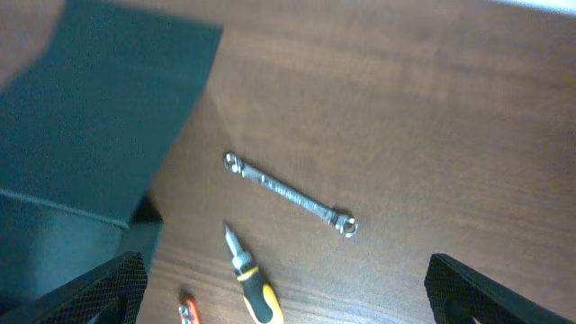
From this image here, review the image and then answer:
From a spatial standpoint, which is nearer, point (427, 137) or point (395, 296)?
point (395, 296)

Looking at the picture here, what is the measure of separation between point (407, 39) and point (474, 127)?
135 mm

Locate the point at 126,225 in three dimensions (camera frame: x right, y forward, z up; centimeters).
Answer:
(-13.8, 25.3, -5.6)

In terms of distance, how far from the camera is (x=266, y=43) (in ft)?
1.182

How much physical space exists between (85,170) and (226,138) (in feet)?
0.468

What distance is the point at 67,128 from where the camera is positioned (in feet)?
0.966

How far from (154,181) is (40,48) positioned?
22.4cm

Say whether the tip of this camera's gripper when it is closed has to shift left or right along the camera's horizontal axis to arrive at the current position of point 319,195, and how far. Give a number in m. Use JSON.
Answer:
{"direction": "right", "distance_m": 0.040}

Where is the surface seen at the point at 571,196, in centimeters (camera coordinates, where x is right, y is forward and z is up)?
(33.2, 33.7, -4.2)

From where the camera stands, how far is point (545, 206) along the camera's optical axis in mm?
335

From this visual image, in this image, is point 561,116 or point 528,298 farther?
point 561,116

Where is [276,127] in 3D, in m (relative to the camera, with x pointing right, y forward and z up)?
(-0.010, 0.346, 0.040)

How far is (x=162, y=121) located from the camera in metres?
0.312

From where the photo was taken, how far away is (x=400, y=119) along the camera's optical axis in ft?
1.141

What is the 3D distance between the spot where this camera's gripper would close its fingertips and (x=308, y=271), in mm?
247

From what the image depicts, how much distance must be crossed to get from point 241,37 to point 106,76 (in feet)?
0.548

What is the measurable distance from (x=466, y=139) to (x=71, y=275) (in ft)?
1.566

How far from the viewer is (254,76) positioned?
0.355 meters

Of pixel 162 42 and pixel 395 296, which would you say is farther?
pixel 162 42

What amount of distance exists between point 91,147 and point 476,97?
1.422ft

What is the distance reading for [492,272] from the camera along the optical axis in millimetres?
325

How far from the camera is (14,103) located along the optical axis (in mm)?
305

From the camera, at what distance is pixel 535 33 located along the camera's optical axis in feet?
1.194

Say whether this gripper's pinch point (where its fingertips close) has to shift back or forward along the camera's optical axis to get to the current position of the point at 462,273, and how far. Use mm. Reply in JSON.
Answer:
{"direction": "back", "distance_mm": 17}

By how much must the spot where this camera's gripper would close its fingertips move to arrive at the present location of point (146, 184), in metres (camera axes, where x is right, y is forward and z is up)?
(-0.128, 0.172, 0.013)
